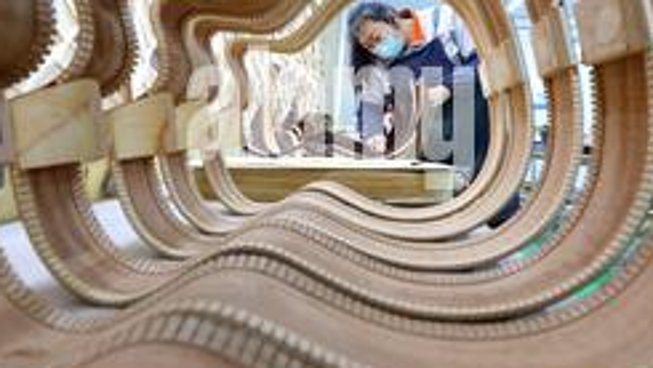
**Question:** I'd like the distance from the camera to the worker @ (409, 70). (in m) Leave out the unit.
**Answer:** 3.15

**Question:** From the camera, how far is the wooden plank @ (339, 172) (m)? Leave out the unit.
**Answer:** 2.10

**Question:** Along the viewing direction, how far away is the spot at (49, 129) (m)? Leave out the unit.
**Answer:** 1.05

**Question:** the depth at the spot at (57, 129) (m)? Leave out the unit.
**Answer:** 1.05

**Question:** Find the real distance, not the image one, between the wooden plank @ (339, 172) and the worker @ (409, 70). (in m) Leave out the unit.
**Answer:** 1.17

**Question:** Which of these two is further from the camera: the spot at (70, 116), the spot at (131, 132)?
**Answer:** spot at (131, 132)

